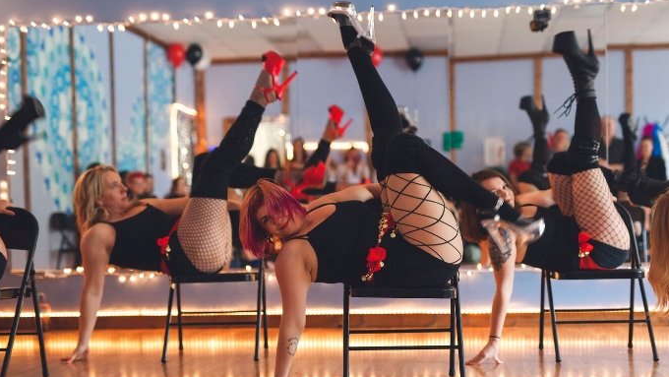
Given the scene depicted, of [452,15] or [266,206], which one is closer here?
[266,206]

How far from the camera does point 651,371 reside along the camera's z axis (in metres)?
3.08

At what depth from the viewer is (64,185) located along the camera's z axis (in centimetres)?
528

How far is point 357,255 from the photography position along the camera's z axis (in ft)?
8.76

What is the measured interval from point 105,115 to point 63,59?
2.30 feet

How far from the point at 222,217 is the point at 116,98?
9.92ft

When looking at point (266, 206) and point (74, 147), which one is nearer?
point (266, 206)

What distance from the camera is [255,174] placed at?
3.94m

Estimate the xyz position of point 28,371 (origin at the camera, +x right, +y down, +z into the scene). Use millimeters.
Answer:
(-1474, 880, 3412)

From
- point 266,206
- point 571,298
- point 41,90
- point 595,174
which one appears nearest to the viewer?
point 266,206

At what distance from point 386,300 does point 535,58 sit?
2071 millimetres

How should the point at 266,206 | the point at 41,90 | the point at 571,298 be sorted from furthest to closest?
1. the point at 41,90
2. the point at 571,298
3. the point at 266,206

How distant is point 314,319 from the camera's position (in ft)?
14.7

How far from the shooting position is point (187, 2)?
500 centimetres

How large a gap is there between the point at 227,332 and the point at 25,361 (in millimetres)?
1256

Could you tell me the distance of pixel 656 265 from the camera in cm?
229

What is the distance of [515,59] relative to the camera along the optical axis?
5075 mm

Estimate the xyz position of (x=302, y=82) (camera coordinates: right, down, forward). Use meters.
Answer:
(-0.23, -0.77, 5.13)

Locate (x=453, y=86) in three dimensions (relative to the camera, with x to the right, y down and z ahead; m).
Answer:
(0.86, -0.74, 5.13)

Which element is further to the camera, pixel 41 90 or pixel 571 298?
pixel 41 90

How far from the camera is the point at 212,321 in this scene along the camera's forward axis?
15.1 ft

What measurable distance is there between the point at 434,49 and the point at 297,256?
2.84m

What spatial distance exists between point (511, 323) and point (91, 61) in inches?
145
